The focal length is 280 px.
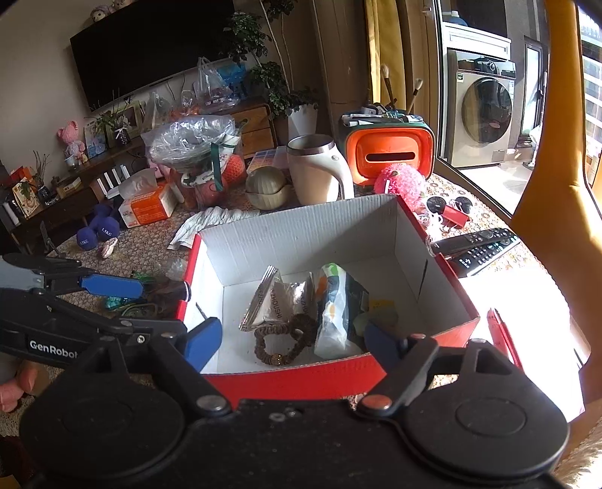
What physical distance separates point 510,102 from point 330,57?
1.31 metres

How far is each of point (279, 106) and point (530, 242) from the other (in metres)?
1.48

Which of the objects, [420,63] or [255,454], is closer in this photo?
[255,454]

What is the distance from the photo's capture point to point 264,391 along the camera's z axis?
22.6 centimetres

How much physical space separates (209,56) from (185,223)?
1.51 metres

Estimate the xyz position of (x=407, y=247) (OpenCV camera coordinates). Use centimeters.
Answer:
(14.7, -1.2, 34.7)

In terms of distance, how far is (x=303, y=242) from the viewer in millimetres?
387

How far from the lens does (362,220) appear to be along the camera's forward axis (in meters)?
0.37

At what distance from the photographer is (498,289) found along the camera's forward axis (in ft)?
1.08

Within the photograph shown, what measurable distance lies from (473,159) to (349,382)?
192.5 cm

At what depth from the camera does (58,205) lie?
1.55m

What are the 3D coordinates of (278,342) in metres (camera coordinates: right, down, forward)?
(-0.019, 0.104, 0.330)

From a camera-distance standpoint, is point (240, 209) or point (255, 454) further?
point (240, 209)

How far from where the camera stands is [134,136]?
65.06 inches

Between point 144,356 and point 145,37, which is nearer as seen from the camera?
point 144,356

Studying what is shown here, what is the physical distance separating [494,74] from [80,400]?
213.5 centimetres

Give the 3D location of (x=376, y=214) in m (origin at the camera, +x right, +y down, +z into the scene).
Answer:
(0.109, -0.057, 0.366)

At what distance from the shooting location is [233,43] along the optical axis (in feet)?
4.24

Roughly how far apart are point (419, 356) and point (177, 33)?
2.03 meters

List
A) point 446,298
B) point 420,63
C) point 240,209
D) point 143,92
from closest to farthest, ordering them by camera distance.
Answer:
1. point 446,298
2. point 240,209
3. point 420,63
4. point 143,92

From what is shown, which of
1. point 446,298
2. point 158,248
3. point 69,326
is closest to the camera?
point 69,326

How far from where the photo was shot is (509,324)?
0.932ft

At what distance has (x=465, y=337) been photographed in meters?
0.21
